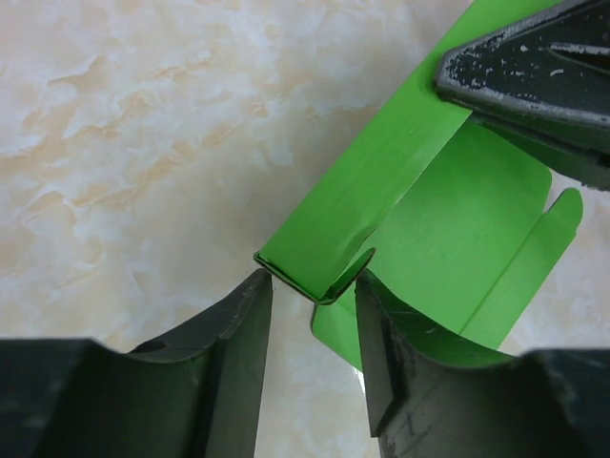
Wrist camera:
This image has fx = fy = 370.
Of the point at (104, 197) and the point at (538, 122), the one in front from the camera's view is the point at (538, 122).
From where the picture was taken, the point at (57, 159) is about 16.9 cm away.
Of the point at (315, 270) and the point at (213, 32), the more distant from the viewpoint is the point at (213, 32).
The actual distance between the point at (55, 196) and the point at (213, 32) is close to 11.6 cm.
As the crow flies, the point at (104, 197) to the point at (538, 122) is 17.7 cm.
